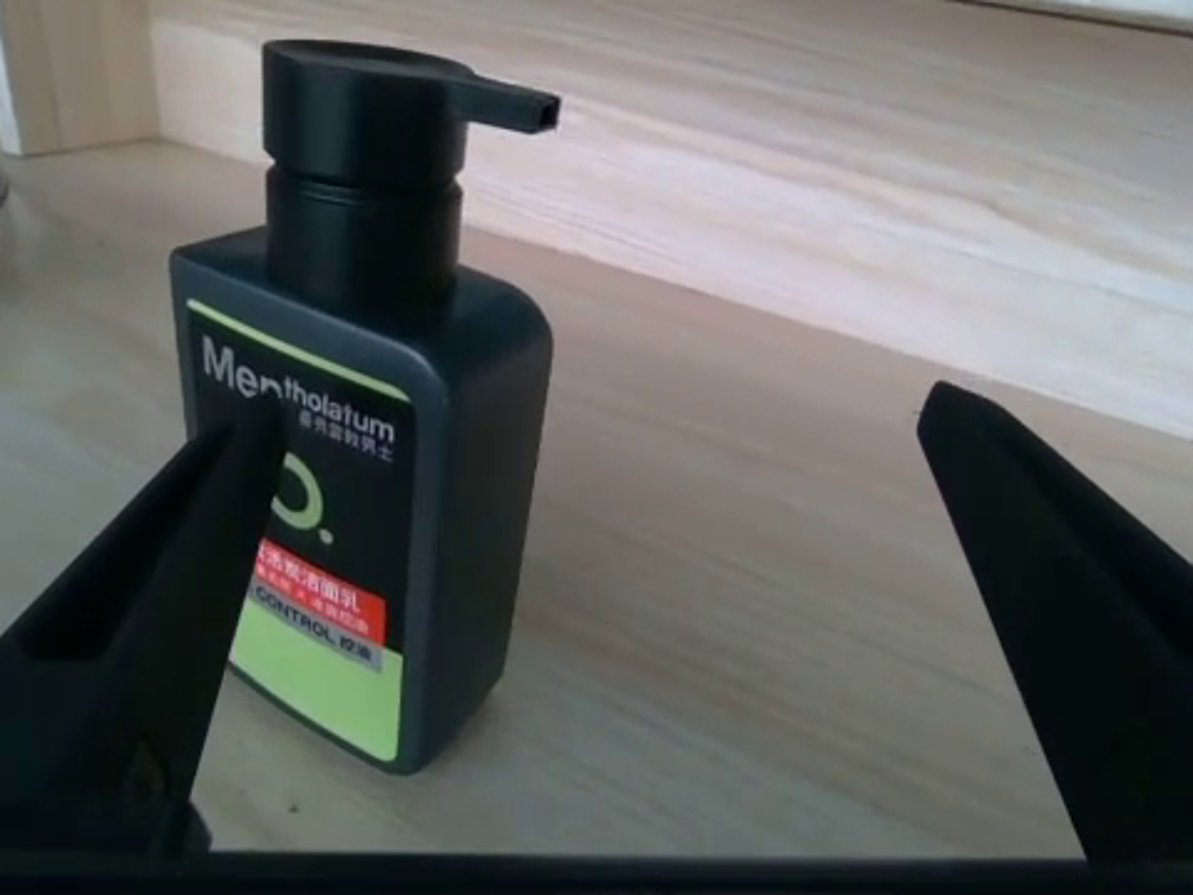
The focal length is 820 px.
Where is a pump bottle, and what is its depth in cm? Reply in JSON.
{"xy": [369, 473], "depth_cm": 13.8}
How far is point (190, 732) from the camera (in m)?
0.088
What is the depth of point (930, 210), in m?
0.388
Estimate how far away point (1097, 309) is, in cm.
37.6
